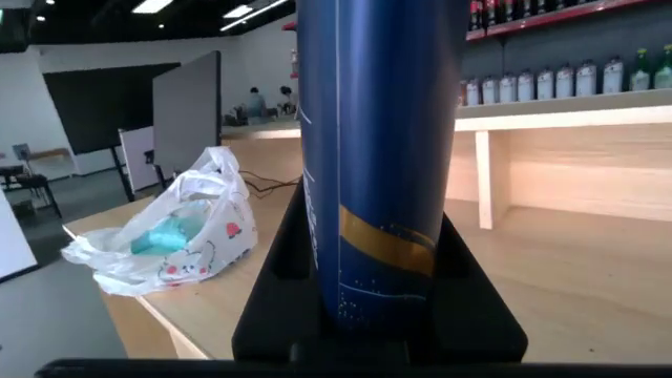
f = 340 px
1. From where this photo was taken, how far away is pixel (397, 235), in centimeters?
6.3 centimeters
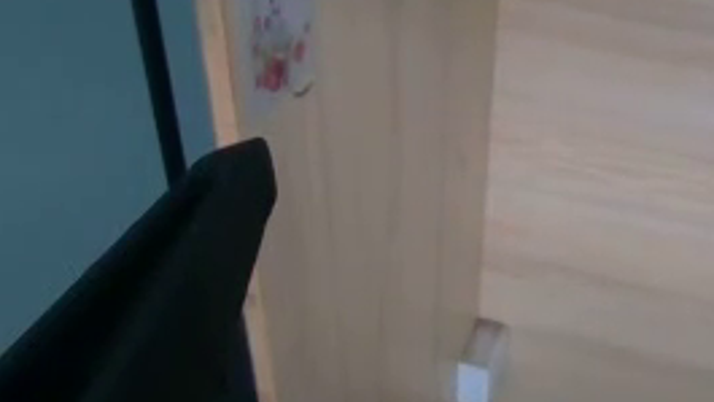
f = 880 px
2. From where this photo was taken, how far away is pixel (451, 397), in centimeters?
105.8 centimeters
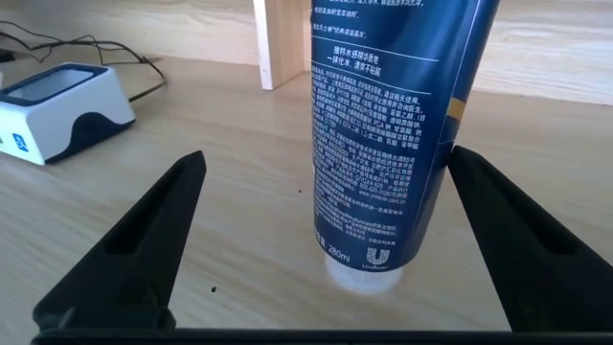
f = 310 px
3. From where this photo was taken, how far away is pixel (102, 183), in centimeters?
28.6 centimeters
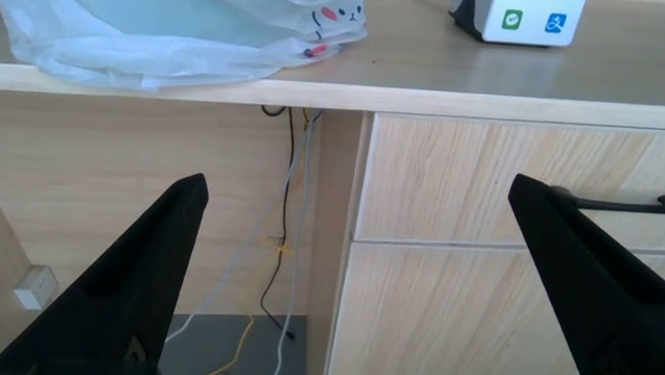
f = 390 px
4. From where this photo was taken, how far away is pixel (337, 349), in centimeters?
47.5 centimeters
